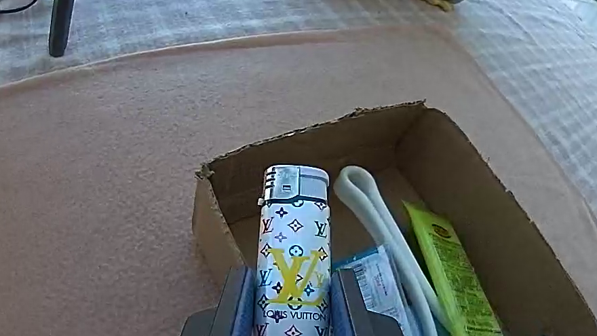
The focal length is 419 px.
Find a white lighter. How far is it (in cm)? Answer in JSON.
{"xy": [291, 283], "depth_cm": 11.6}
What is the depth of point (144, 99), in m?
0.290
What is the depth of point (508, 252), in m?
0.242
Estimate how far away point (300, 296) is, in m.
0.113
